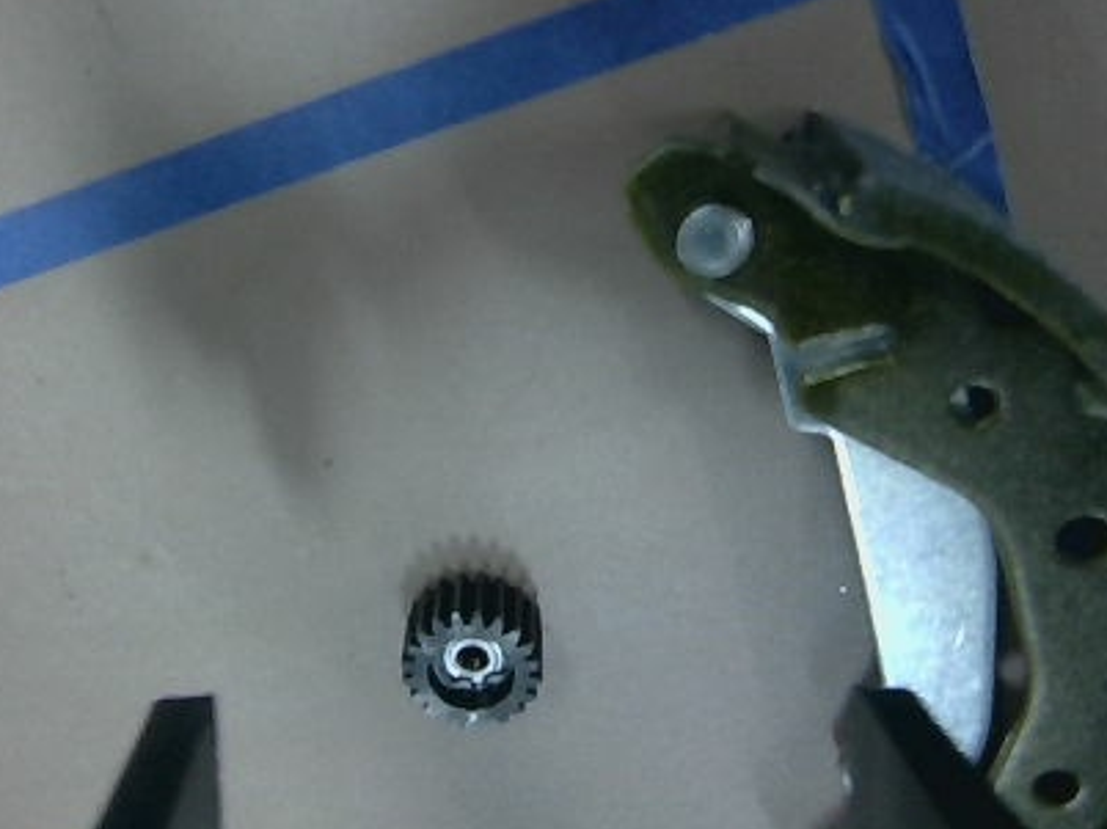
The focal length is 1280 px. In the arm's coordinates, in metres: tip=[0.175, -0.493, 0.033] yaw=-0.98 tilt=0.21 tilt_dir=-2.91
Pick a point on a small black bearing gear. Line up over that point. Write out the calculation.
Small black bearing gear: at (472, 643)
Going straight down, the gripper lands at: (529, 575)
Error right in the picture ≈ -0.008 m
Error up in the picture ≈ -0.009 m
Picture right, in the arm's axes = (cos(yaw), sin(yaw)) = (cos(-0.98), sin(-0.98)) = (0.557, -0.830)
Picture up, in the arm's axes = (-sin(yaw), cos(yaw)) = (0.830, 0.557)
Move = error right × picture right + error up × picture up = -0.008 × (0.557, -0.830) + (-0.009) × (0.830, 0.557) = (-0.012, 0.002) m
Target = tip + move = (0.175, -0.493) + (-0.012, 0.002) = (0.163, -0.491) m
Distance to move = √((-0.012)² + 0.002²) = 0.012 m
Lined up before the move (within 0.02 m)? 0.012 < 0.02, so yes
